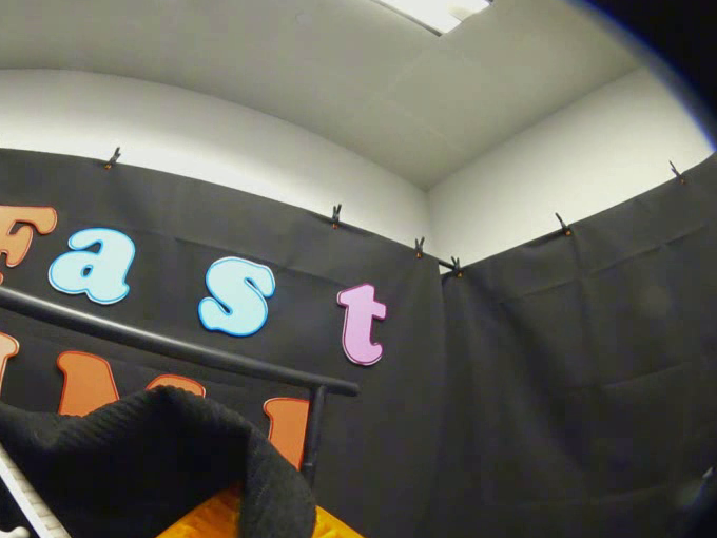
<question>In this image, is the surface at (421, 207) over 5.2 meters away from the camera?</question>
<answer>no</answer>
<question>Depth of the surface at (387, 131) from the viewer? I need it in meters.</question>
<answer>2.82 meters</answer>
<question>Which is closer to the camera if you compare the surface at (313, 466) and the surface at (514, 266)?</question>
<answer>the surface at (313, 466)</answer>
